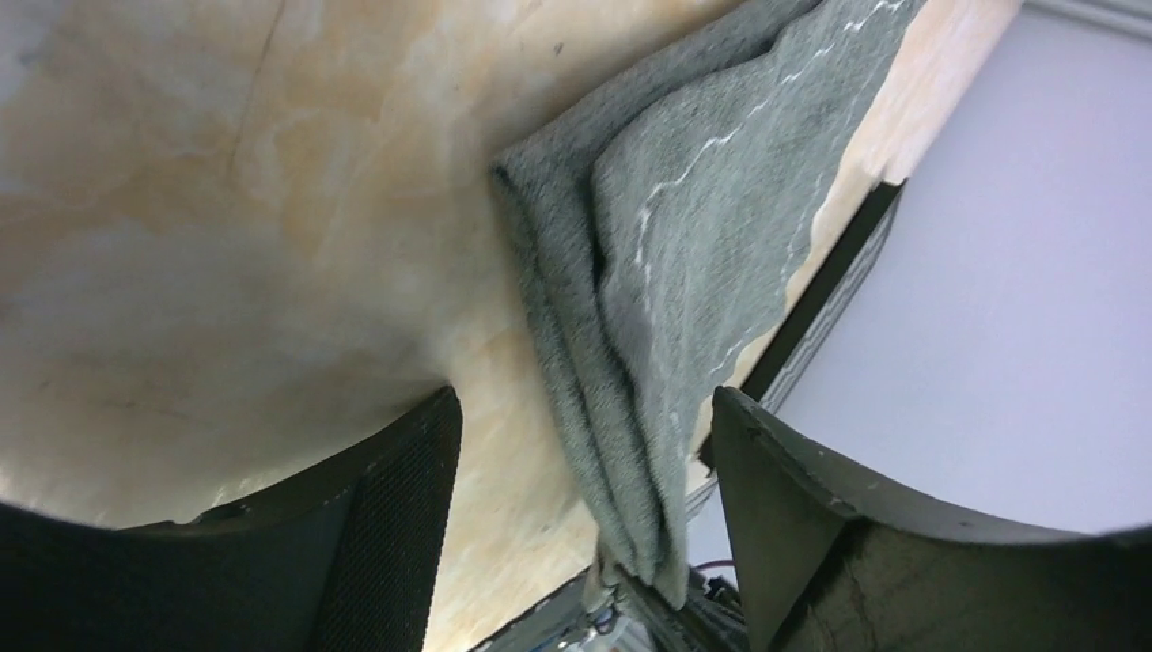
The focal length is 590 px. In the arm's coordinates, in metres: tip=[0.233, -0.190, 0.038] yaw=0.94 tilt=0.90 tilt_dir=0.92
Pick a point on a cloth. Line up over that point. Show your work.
Cloth: pixel (662, 193)
Going straight down, the gripper lands at: (507, 349)
Gap right in the image ~ 0.042 m
Gap up in the image ~ 0.036 m
Image right, in the arm's axes = (cos(yaw), sin(yaw)) = (cos(0.94), sin(0.94)) = (0.590, 0.808)
Image up, in the arm's axes = (-sin(yaw), cos(yaw)) = (-0.808, 0.590)
Move = gap right * image right + gap up * image up = 0.042 * (0.590, 0.808) + 0.036 * (-0.808, 0.590) = (-0.004, 0.055) m
Target = tip + move = (0.233, -0.190) + (-0.004, 0.055) = (0.229, -0.135) m
Distance to move = sqrt((-0.004)**2 + 0.055**2) = 0.055 m
Lined up already (within 0.02 m)? 0.055 >= 0.02, so no
